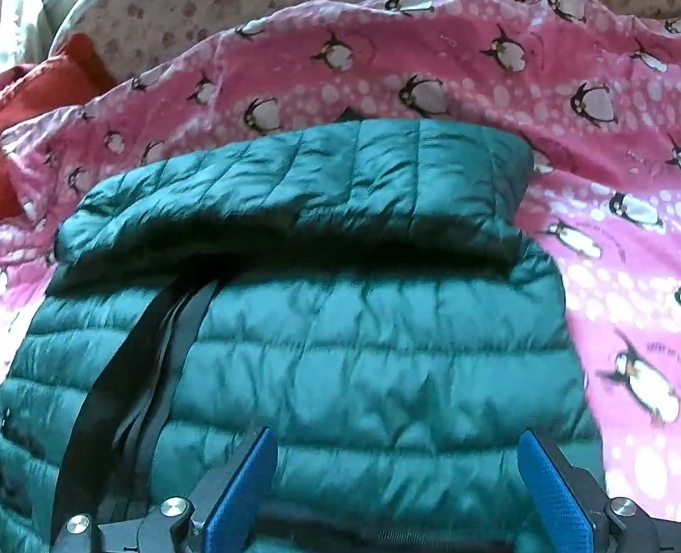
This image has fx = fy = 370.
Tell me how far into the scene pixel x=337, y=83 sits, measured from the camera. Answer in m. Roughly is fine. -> 0.39 m
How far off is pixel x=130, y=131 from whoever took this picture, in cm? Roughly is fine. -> 48 cm
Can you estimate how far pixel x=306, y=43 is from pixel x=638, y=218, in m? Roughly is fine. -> 0.40 m
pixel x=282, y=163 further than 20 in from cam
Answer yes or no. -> no
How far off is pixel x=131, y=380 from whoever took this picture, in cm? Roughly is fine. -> 18 cm
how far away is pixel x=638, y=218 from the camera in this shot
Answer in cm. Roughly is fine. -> 26 cm
